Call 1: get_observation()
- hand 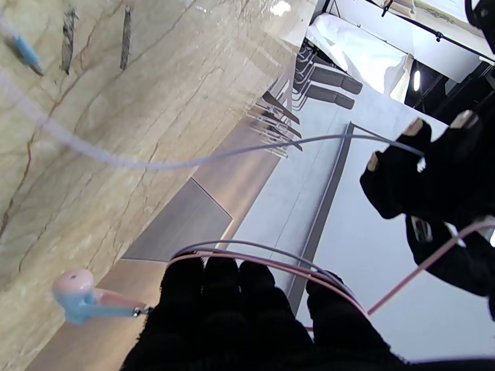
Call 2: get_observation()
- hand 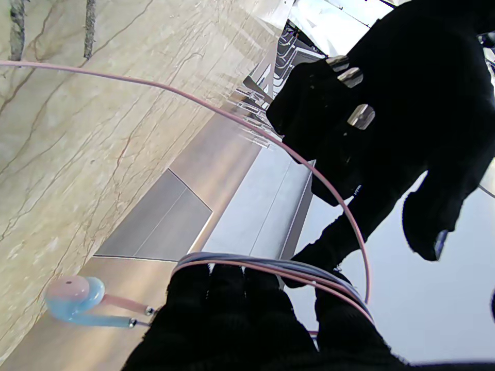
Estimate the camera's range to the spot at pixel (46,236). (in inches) 11.8
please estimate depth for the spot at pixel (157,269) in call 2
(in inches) 19.2
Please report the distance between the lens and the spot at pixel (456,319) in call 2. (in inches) 25.0
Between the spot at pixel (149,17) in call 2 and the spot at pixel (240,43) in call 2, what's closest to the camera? spot at pixel (149,17) in call 2
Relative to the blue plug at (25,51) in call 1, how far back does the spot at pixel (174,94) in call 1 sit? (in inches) 7.0
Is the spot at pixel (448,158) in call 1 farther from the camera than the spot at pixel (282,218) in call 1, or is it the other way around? spot at pixel (282,218) in call 1
